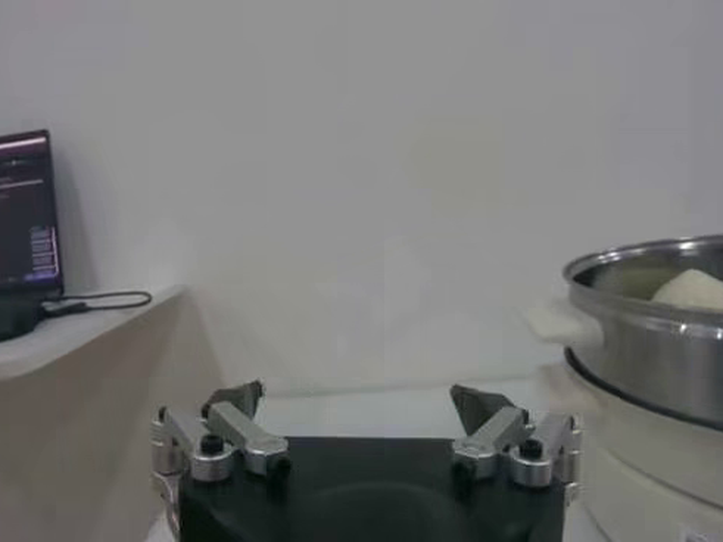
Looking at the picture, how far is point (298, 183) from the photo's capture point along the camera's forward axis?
2.372 ft

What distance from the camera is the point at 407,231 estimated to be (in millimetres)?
720

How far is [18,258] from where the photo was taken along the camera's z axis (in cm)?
72.4

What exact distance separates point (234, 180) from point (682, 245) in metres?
0.576

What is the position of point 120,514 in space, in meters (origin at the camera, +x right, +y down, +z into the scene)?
(-0.440, 0.443, 0.853)

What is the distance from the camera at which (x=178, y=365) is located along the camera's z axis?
789 millimetres

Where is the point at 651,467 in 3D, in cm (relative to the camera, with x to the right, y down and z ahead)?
(20.4, 13.9, 34.8)

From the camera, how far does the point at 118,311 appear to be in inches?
23.05

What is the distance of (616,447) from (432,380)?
0.384 m

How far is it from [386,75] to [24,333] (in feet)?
1.854

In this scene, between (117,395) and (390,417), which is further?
(117,395)

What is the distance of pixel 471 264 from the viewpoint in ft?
2.357

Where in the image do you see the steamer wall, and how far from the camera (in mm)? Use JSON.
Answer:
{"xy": [691, 346], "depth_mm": 302}

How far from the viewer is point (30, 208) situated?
2.363 ft

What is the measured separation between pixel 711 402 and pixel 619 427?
0.252 ft

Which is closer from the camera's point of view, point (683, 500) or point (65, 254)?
point (683, 500)

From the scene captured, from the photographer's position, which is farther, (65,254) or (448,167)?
(65,254)

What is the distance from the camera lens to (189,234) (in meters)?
0.751
